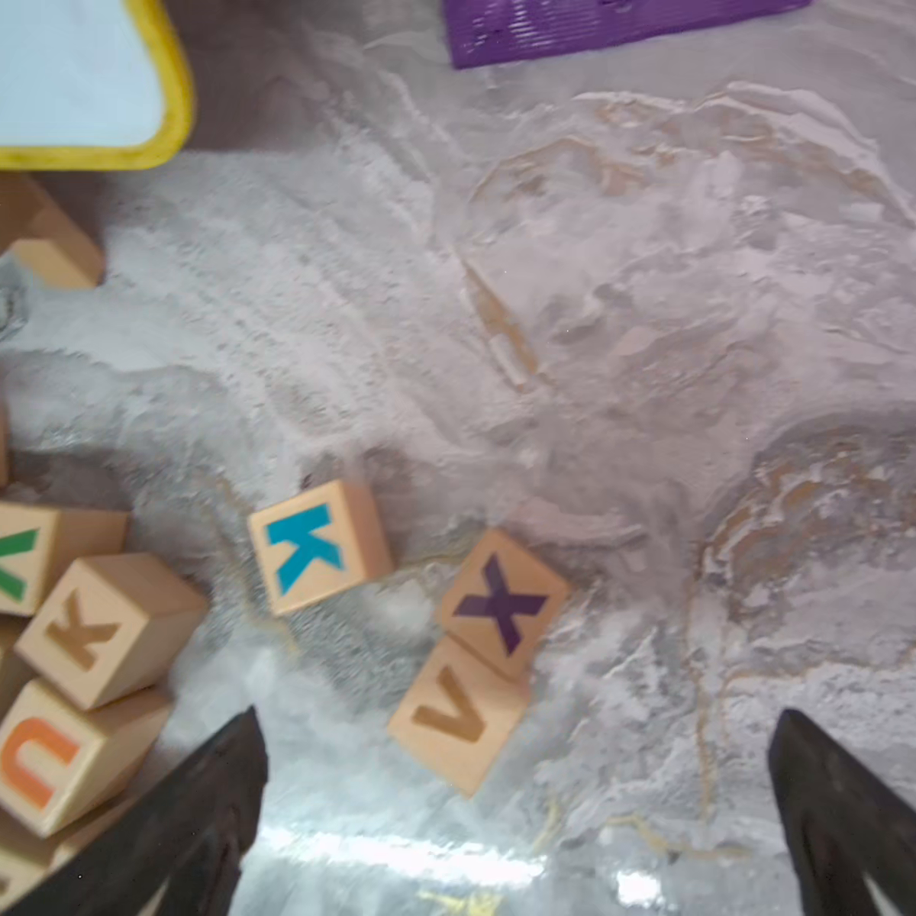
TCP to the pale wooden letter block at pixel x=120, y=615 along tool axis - 5.0cm
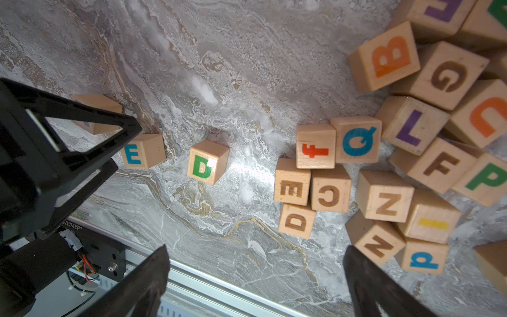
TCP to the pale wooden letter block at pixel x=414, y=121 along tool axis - 5.6cm
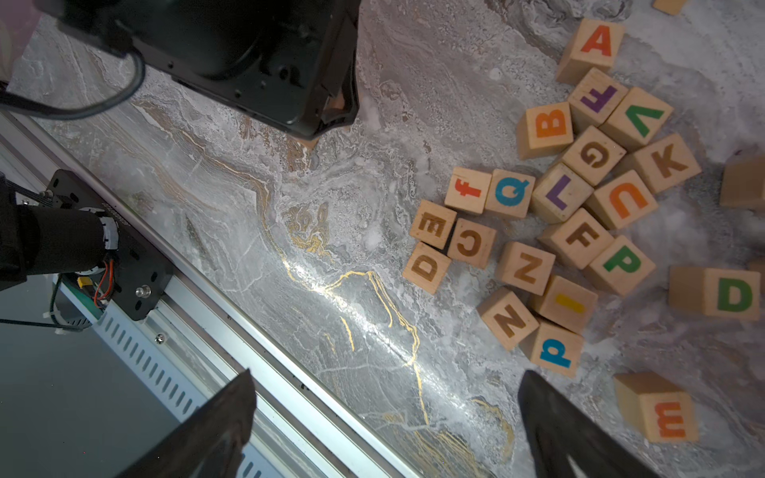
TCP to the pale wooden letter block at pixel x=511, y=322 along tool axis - 8.9cm
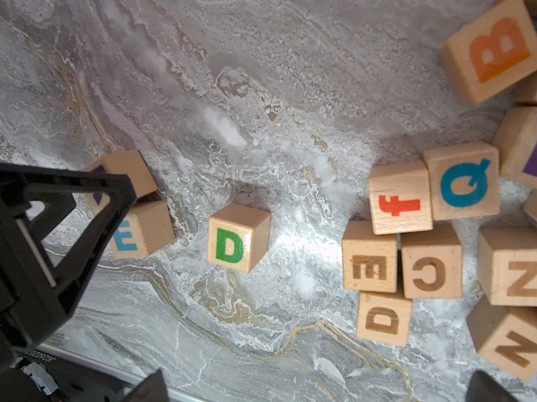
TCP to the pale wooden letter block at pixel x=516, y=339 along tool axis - 5.5cm
